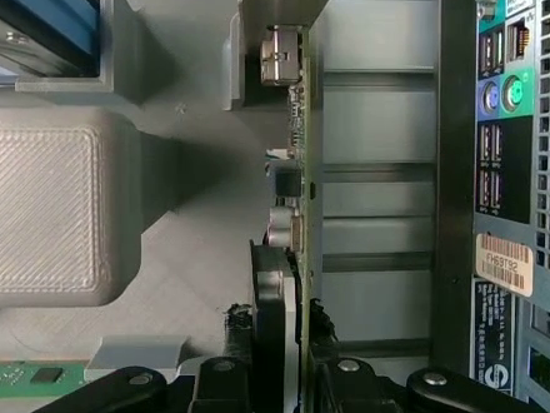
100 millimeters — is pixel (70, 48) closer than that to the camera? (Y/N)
N
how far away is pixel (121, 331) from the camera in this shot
around 209 millimeters
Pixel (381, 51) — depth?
around 211 millimeters
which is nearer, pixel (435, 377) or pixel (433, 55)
pixel (435, 377)
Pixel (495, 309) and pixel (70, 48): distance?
around 189 millimeters
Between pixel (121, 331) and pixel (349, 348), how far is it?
around 99 millimeters
